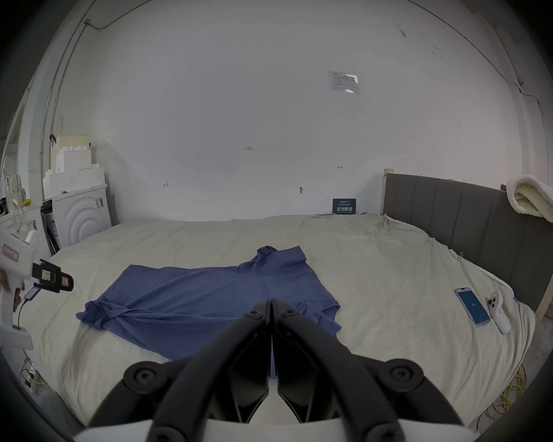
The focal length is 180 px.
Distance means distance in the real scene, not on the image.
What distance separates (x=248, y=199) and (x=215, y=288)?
2.688 feet

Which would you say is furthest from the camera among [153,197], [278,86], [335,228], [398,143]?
[153,197]

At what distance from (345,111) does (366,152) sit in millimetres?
326

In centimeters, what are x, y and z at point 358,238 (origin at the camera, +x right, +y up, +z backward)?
(36.3, -7.7, -73.9)

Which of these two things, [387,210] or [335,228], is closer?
[335,228]

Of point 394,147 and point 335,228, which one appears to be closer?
point 335,228

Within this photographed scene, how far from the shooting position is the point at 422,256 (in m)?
0.514

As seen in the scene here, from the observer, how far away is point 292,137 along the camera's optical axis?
43.03 inches

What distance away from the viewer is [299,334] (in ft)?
0.223

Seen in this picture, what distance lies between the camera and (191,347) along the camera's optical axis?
0.872 ft

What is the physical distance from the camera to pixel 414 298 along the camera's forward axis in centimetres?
35.2

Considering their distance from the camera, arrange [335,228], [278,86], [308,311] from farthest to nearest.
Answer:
[278,86] → [335,228] → [308,311]

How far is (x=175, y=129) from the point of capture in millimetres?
1061

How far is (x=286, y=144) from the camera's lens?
3.627 feet

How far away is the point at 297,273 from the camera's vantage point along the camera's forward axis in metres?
0.507

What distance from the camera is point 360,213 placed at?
122.2cm

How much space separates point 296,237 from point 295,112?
825 millimetres

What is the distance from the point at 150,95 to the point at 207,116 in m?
0.606

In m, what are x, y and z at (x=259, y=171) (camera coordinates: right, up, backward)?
(-0.112, 0.328, -1.151)

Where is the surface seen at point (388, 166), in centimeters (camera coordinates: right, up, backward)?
(82.2, 40.2, -112.5)

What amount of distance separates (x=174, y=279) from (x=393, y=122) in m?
1.581

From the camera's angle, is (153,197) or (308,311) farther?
(153,197)

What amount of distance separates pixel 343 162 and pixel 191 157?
104.8cm
